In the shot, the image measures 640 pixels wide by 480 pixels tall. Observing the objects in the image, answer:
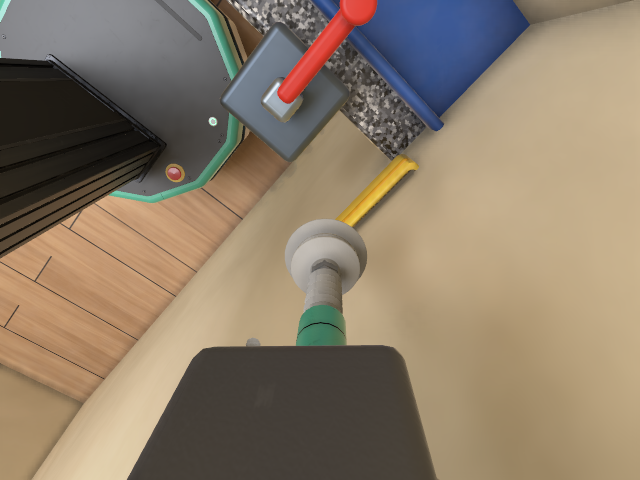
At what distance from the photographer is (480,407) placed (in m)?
0.13

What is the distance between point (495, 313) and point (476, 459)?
6.0 cm

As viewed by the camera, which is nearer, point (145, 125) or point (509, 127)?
point (509, 127)

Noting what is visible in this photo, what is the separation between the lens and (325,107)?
32.1 cm

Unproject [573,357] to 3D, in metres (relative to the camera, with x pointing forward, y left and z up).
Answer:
(0.120, -0.087, -0.040)

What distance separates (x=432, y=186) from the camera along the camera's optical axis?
0.28m

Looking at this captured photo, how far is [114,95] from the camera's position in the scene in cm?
80.5

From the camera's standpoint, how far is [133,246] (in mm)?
1240

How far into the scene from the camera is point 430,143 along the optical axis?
336 millimetres

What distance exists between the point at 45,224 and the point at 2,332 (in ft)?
4.05

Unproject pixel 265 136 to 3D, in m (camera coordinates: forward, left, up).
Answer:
(0.330, 0.052, 0.098)

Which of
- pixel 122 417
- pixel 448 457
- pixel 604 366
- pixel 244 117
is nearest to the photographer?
pixel 604 366

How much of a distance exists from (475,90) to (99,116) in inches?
29.41

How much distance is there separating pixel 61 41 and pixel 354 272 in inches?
36.71

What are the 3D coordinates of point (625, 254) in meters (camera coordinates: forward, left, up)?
(0.128, -0.112, -0.005)

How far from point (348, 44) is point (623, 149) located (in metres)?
0.26

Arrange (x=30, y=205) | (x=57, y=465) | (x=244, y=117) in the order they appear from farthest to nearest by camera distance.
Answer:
(x=57, y=465) → (x=30, y=205) → (x=244, y=117)

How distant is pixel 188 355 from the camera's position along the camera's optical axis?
1.859ft

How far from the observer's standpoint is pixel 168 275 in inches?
50.92

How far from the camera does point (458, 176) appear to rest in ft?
0.84

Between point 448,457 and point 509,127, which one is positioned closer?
point 448,457

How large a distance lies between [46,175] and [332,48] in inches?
18.87

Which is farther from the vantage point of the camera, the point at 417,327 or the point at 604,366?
the point at 417,327
